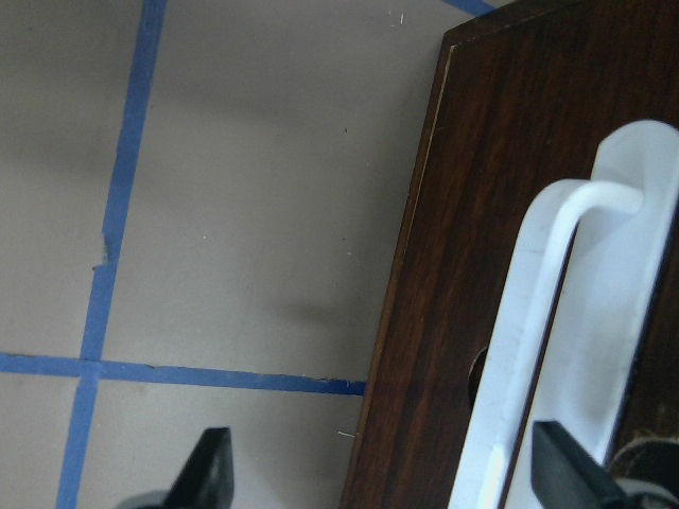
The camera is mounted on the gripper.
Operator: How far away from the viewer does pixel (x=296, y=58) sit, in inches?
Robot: About 10.3 inches from the camera.
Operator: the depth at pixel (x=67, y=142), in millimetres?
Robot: It's roughly 230 millimetres from the lens.
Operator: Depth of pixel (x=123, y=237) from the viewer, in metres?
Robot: 0.247 metres.
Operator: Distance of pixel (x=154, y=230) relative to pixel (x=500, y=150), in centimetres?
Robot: ~17.5 centimetres
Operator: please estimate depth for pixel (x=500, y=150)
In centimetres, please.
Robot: Approximately 22.4 centimetres.
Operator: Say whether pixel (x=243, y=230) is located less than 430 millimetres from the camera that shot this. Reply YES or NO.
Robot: YES
